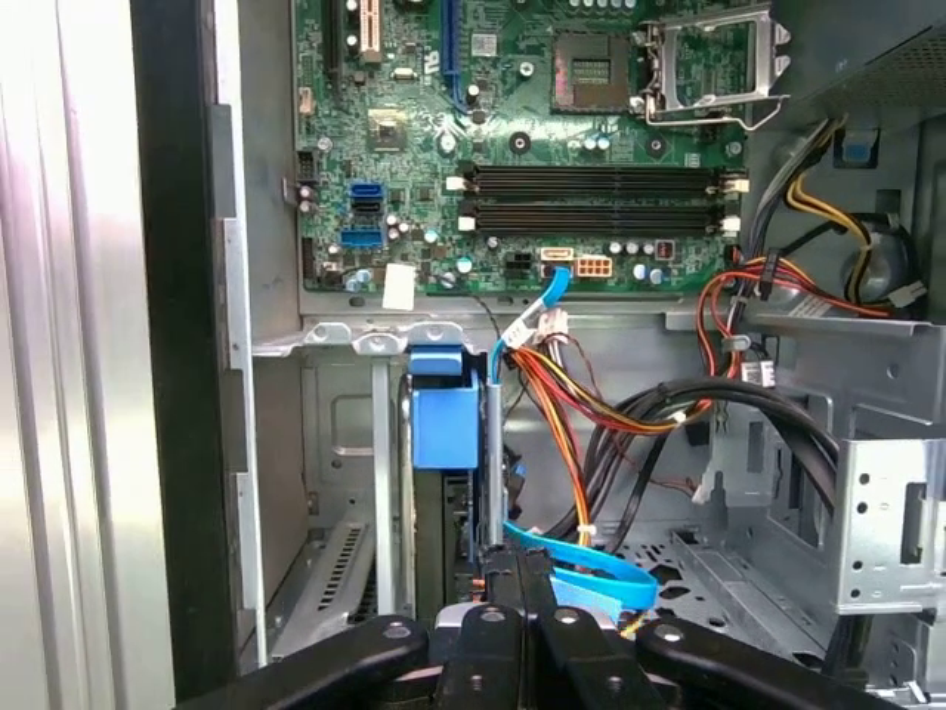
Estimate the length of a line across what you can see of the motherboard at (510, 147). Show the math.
Actual size: about 24.6 cm
Edge pixels: (297, 147), (742, 147)
Apparent size = 742 - 297 = 445 px
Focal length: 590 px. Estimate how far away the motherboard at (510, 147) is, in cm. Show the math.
Depth = focal length * actual size / apparent size = 590 * 24.6 / 445 = 32.6 cm
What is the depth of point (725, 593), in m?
0.282
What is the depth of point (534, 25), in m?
0.315
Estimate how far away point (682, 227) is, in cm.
32.5
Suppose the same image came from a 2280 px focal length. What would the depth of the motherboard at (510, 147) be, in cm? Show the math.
Depth = focal length * actual size / apparent size = 2280 * 24.6 / 445 = 126.0 cm
